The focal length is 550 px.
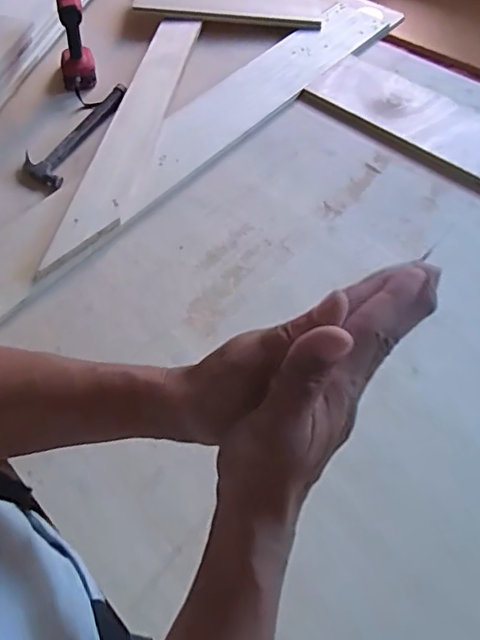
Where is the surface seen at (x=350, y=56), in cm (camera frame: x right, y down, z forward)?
(25.7, -61.5, 122.5)

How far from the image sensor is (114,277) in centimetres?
90.9

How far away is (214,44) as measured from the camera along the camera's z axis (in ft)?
3.98

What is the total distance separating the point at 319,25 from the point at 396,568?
110.8cm

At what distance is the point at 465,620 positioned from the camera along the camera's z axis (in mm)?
771

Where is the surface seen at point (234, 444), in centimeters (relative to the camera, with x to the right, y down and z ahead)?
(-0.7, 6.5, 34.7)

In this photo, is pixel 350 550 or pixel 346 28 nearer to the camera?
pixel 350 550

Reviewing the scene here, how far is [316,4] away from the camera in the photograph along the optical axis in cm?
130.8

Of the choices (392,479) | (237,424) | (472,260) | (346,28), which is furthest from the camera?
(346,28)

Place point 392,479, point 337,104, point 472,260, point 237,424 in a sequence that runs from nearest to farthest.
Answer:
point 237,424, point 392,479, point 472,260, point 337,104

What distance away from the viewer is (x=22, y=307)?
858mm

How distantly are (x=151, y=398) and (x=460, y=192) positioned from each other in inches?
34.89

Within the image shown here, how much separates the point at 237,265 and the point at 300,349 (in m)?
0.63

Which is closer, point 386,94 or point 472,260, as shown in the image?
point 472,260

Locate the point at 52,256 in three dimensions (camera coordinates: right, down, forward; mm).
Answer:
(-317, -111, 887)

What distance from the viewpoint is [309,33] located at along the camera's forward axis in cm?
125.7

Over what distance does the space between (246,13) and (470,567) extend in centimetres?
114.6

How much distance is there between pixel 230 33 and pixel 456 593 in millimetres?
1111

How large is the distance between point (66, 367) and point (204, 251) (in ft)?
1.90

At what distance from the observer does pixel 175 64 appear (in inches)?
45.84

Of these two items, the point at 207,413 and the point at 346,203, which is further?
the point at 346,203

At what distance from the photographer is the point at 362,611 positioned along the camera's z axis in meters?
0.78

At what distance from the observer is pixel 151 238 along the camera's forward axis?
0.94 meters
